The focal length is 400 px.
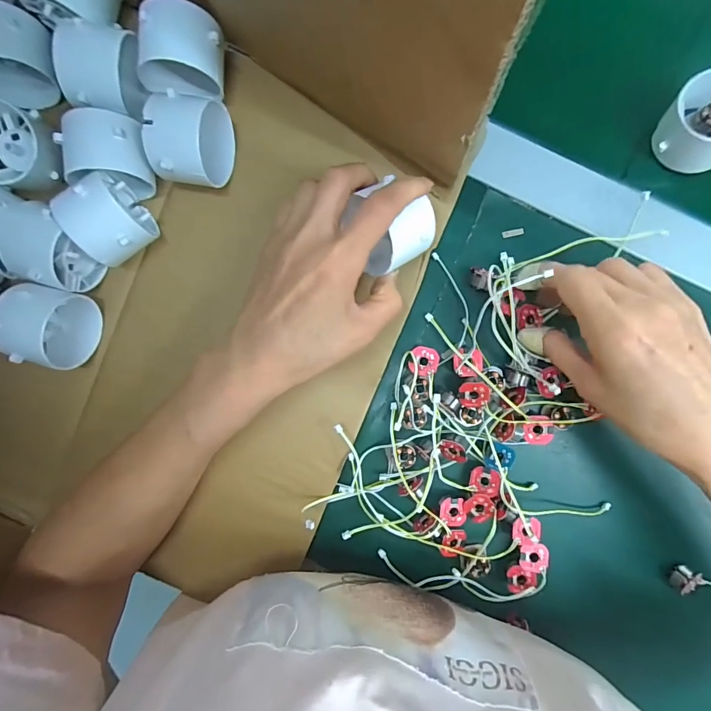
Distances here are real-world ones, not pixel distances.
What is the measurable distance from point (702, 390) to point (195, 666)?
0.268 metres

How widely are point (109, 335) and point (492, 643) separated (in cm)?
30.3

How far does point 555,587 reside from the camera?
0.292 metres

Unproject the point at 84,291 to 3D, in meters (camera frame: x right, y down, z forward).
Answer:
(-0.178, -0.042, 0.264)

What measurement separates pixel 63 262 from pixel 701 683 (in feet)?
1.742

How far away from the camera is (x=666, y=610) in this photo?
0.983 feet

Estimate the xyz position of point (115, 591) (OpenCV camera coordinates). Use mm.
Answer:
(-148, 146, 249)

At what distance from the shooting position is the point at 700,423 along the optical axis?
7.56 inches

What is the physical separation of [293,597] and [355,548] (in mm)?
83

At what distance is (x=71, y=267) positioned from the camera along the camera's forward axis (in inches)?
9.99

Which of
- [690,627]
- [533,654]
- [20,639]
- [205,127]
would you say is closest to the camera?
[20,639]

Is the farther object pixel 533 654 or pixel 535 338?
pixel 535 338

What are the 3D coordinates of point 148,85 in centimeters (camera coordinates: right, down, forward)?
(-13.0, -16.9, 25.3)

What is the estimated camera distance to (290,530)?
11.15 inches

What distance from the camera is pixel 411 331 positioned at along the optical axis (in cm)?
28.0

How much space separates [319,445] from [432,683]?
14.2 cm

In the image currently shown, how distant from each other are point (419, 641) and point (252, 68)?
1.175 feet

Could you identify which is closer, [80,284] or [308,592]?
[308,592]

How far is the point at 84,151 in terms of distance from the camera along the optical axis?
9.32 inches

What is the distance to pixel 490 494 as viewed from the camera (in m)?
0.272

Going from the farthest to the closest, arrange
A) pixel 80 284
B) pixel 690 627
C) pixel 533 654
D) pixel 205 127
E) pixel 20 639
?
pixel 690 627
pixel 80 284
pixel 205 127
pixel 533 654
pixel 20 639

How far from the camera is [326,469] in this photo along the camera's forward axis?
27.7 centimetres
